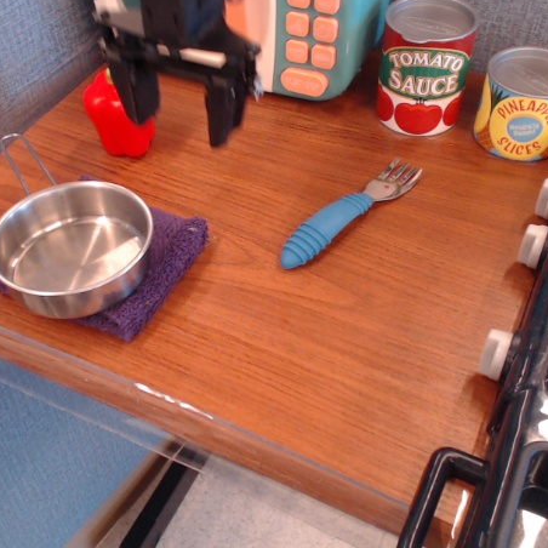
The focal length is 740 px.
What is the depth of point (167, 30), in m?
0.393
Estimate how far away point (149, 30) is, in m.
0.399
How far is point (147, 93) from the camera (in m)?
0.450
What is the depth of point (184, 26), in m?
0.387
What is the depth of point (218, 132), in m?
0.423
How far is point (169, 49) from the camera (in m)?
0.398
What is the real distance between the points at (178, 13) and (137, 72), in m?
0.061
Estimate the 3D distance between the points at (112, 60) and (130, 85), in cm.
1.8
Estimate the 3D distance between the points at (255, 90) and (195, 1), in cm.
5.6
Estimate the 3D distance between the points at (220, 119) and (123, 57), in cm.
6.7
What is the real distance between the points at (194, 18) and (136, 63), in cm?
5.4
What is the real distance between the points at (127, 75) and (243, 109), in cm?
6.9
